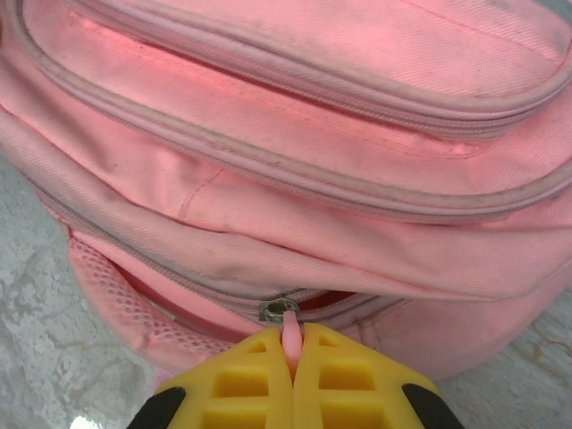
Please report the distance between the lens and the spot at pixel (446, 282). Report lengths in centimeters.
About 11.3 cm

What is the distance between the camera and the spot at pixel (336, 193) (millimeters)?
About 116 mm

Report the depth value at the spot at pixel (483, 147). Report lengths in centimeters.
About 12.0 cm

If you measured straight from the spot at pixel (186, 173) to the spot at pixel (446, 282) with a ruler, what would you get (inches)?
About 3.8 in

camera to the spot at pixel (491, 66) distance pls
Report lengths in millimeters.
About 111 mm

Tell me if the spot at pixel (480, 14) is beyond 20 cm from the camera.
No

